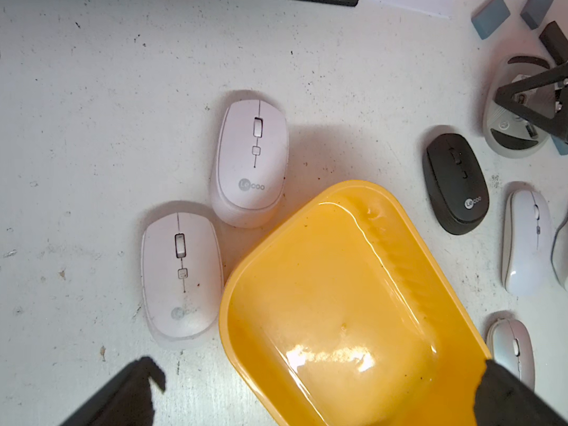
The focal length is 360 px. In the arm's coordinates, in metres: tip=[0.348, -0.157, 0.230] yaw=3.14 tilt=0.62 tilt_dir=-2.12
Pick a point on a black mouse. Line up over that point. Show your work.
Black mouse: pixel (454, 178)
Spot straight below the gripper: (233, 276)
Gap right in the image ≈ 0.222 m
Gap up in the image ≈ 0.068 m
Image right, in the arm's axes = (cos(yaw), sin(yaw)) = (cos(3.14), sin(3.14)) = (-1.000, 0.002)
Image up, in the arm's axes = (-sin(yaw), cos(yaw)) = (-0.002, -1.000)
Move = gap right × image right + gap up × image up = 0.222 × (-1.000, 0.002) + 0.068 × (-0.002, -1.000) = (-0.222, -0.068) m
New position = tip + move = (0.348, -0.157) + (-0.222, -0.068) = (0.126, -0.225) m
Length of the move = √((-0.222)² + (-0.068)²) = 0.232 m
Lined up before moving (within 0.02 m)? 0.232 ≥ 0.02, so no
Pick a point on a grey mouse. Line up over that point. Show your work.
Grey mouse: pixel (510, 345)
Spot straight below the gripper: (233, 276)
Gap right in the image ≈ 0.304 m
Gap up in the image ≈ -0.100 m
Image right, in the arm's axes = (cos(yaw), sin(yaw)) = (cos(3.14), sin(3.14)) = (-1.000, 0.002)
Image up, in the arm's axes = (-sin(yaw), cos(yaw)) = (-0.002, -1.000)
Move = gap right × image right + gap up × image up = 0.304 × (-1.000, 0.002) + (-0.100) × (-0.002, -1.000) = (-0.304, 0.101) m
New position = tip + move = (0.348, -0.157) + (-0.304, 0.101) = (0.044, -0.056) m
Length of the move = √((-0.304)² + 0.101²) = 0.320 m
Lined up before moving (within 0.02 m)? 0.320 ≥ 0.02, so no
